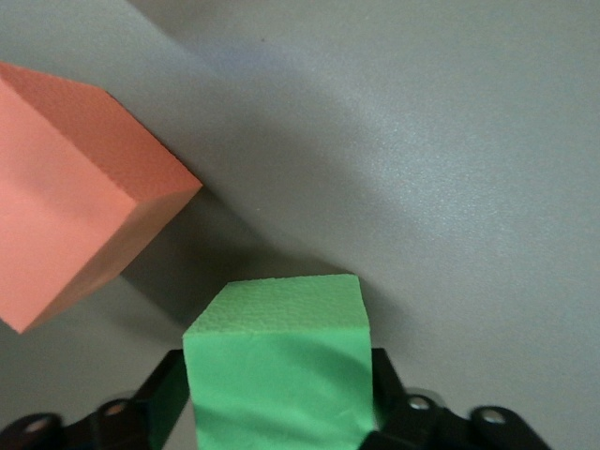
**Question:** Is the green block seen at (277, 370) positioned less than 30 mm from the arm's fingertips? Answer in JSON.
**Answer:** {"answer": false}

